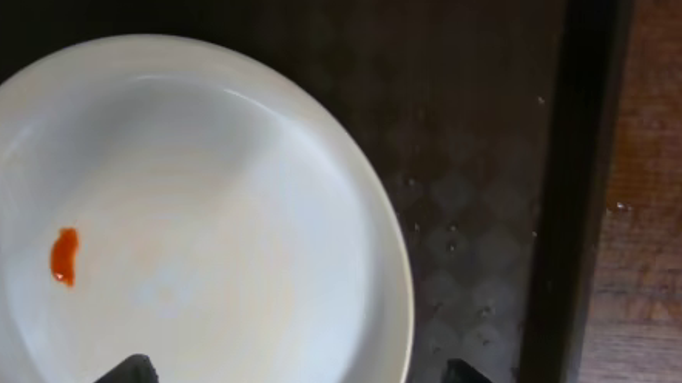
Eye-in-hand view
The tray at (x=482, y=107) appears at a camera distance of one hundred eighty-two millimetres.
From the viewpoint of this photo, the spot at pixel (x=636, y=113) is one hundred eighty-two millimetres away.
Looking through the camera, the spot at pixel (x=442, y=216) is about one hundred eighty-six millimetres away.
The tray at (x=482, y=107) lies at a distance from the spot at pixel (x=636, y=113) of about fifty-two millimetres.
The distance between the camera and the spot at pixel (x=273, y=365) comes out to one hundred ninety-one millimetres.
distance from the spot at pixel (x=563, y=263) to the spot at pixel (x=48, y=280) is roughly two hundred millimetres
